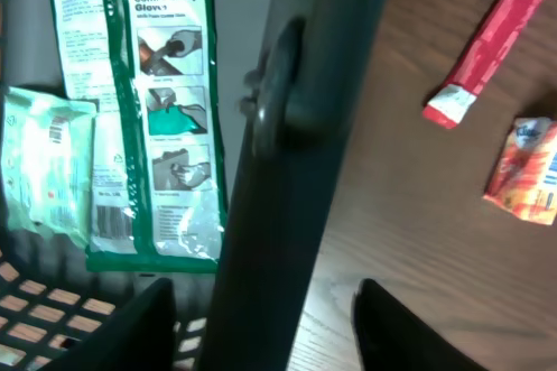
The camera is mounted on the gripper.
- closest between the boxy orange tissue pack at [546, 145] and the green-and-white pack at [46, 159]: The boxy orange tissue pack
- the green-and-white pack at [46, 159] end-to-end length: 5 inches
